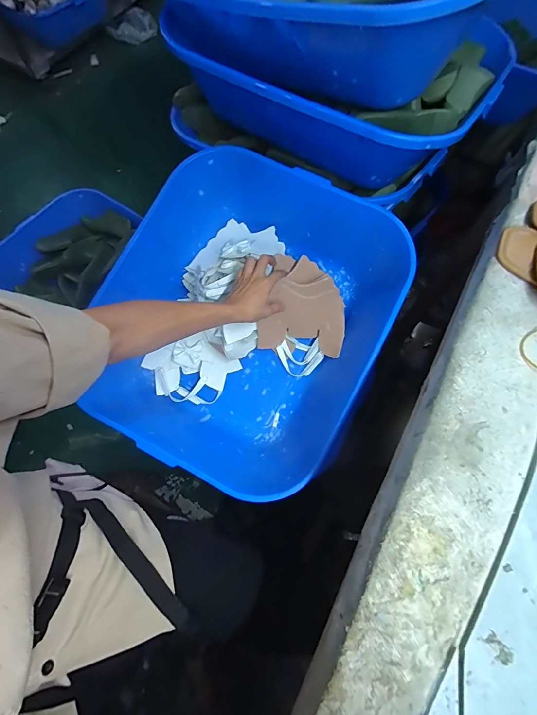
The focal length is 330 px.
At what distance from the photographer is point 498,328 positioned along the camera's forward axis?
15.49 inches

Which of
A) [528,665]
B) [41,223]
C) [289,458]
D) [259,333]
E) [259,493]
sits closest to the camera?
[528,665]

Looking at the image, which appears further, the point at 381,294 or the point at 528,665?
the point at 381,294

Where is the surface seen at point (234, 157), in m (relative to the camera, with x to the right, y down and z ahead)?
(-0.069, -0.403, 0.657)

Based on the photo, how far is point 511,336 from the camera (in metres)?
0.392

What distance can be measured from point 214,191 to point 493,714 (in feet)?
2.786

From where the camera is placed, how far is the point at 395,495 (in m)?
0.347

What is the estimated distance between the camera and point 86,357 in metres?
0.310

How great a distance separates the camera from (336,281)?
0.769 m

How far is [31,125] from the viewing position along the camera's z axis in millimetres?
1449

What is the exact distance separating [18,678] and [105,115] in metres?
1.826

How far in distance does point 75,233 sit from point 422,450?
127.6 centimetres

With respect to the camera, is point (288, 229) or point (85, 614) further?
point (288, 229)

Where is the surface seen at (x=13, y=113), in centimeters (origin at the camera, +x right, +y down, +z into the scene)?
(-113.2, -108.3, 145.3)

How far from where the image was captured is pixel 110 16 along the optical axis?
153.9 centimetres

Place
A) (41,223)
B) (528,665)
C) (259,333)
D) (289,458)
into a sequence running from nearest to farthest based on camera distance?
(528,665) < (289,458) < (259,333) < (41,223)

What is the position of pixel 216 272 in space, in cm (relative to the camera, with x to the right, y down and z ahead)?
(-11.6, -18.9, 73.1)

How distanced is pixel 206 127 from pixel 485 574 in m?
0.962

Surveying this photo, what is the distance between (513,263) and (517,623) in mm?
390

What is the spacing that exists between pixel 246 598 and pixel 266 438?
0.974ft

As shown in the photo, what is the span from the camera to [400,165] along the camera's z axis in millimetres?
601

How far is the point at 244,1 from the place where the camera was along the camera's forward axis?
0.450 m

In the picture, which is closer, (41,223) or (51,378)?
(51,378)
